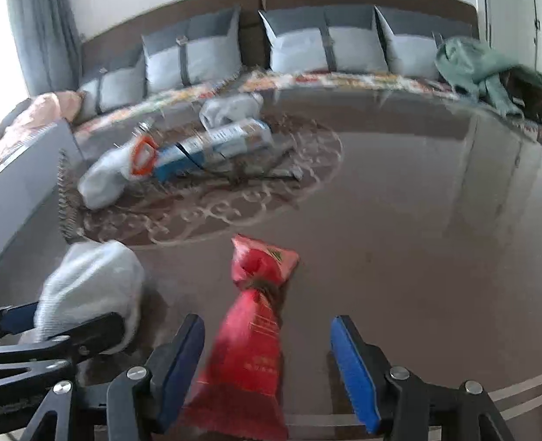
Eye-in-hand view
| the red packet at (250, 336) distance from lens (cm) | 10 |
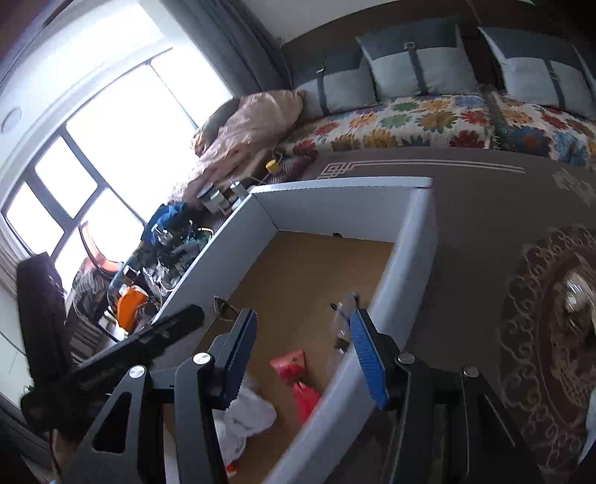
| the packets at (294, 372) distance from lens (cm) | 23 |
